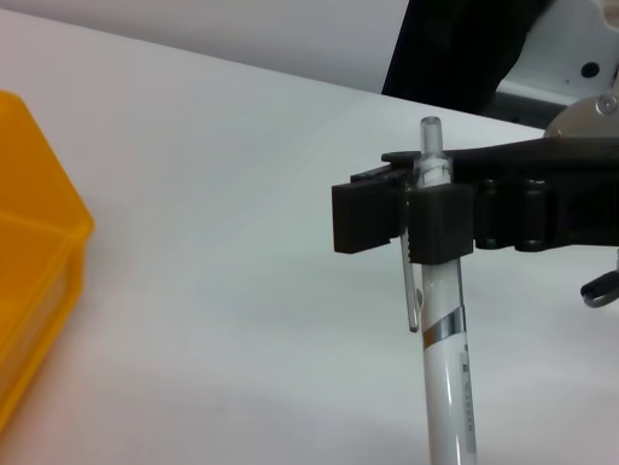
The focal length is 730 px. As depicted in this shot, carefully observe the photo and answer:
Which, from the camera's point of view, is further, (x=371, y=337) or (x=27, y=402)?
(x=371, y=337)

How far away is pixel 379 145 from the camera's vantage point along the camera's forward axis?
1.933 feet

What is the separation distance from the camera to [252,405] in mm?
365

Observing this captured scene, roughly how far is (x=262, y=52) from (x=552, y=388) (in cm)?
39.8

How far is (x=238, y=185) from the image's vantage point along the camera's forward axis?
1.672 ft

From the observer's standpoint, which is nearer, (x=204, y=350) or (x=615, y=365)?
(x=204, y=350)

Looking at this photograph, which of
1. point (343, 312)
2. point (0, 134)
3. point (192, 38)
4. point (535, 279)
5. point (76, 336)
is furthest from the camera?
point (192, 38)

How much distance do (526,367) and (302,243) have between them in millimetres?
154

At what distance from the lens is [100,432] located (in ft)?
1.10

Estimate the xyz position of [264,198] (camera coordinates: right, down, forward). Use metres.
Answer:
(-0.031, -0.023, 0.503)

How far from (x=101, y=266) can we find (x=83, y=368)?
7.6 centimetres

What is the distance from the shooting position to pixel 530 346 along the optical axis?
442 mm

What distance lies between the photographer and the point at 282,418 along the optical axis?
0.36 meters

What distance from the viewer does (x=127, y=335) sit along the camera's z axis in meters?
0.38

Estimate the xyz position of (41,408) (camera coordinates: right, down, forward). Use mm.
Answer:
(-125, 82, 339)

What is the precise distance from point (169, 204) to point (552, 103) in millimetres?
1664

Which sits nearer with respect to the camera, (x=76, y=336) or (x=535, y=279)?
(x=76, y=336)

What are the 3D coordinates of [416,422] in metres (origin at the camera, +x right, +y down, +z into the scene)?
(0.055, 0.097, 0.379)

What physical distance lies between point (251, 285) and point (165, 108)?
20.2 cm

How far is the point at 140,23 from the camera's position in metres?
0.66

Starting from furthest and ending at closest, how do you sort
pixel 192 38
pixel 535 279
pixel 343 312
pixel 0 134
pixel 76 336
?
pixel 192 38 > pixel 535 279 > pixel 343 312 > pixel 76 336 > pixel 0 134

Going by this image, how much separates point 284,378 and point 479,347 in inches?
4.83

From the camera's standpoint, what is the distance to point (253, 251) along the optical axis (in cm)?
45.8
